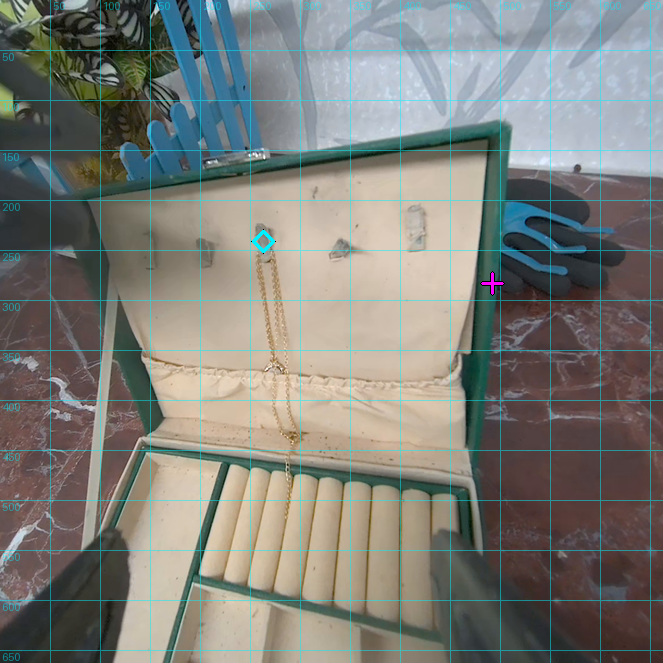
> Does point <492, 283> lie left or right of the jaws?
Right
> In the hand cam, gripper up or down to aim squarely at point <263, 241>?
Up
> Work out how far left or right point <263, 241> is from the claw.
1.0 cm to the left
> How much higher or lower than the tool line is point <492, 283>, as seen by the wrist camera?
2.5 cm up
